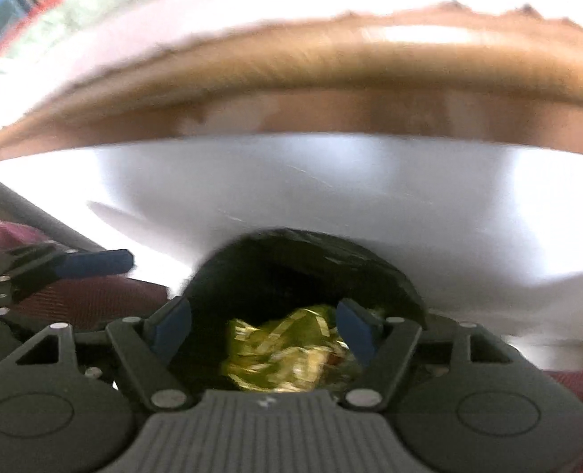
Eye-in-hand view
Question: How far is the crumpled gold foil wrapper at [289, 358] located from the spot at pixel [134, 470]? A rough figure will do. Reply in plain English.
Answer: The distance of the crumpled gold foil wrapper at [289, 358] from the spot at pixel [134, 470] is about 40 centimetres.

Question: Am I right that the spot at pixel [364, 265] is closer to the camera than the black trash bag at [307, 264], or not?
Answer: Yes

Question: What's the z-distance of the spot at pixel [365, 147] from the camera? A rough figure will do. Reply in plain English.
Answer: Looking through the camera, the spot at pixel [365, 147] is about 19 centimetres away.

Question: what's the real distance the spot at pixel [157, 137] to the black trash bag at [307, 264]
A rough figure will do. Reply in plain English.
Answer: Taking depth into account, the spot at pixel [157, 137] and the black trash bag at [307, 264] are 22 centimetres apart.

